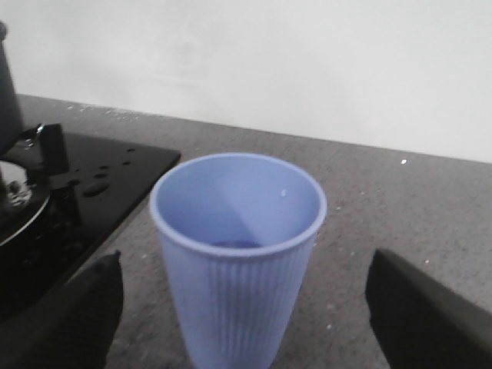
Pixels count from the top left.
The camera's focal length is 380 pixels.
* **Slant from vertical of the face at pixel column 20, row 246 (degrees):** 88
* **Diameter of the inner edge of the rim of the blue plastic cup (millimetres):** 76
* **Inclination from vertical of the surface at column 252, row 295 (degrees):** 3
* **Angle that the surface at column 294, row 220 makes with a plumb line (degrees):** 15
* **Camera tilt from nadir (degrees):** 57
